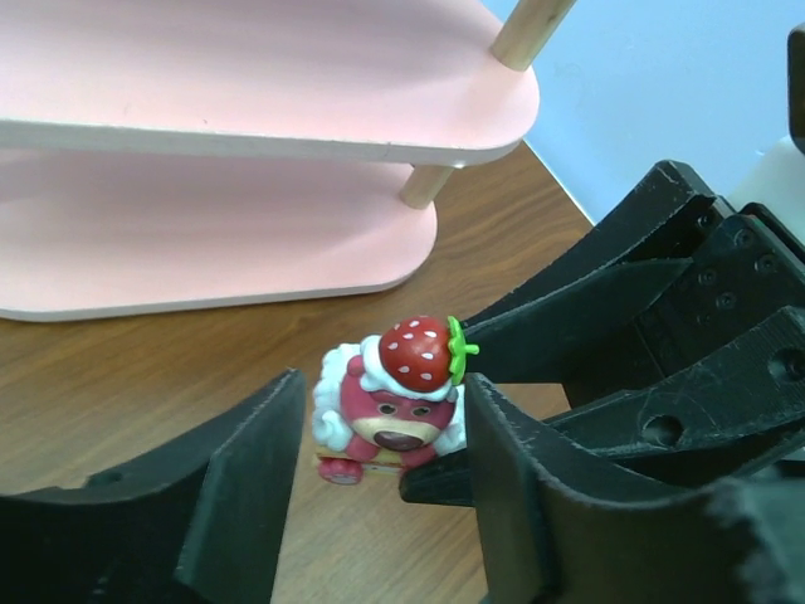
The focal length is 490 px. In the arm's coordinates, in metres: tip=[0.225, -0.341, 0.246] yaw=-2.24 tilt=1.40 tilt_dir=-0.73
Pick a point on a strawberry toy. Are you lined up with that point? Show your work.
Strawberry toy: pixel (425, 349)
Spot straight below the gripper: (268, 505)
Error right in the image ≈ 0.003 m
Error up in the image ≈ 0.002 m
Image right, in the arm's axes = (cos(yaw), sin(yaw)) = (cos(-2.24), sin(-2.24)) = (-0.620, -0.784)
Image up, in the arm's axes = (-sin(yaw), cos(yaw)) = (0.784, -0.620)
Move = error right × image right + error up × image up = 0.003 × (-0.620, -0.784) + 0.002 × (0.784, -0.620) = (0.000, -0.004) m
New position = tip + move = (0.225, -0.341) + (0.000, -0.004) = (0.225, -0.345) m
Distance to move = √(0.000² + (-0.004)²) = 0.004 m
Lined up (within 0.02 m)? 0.004 < 0.02, so yes
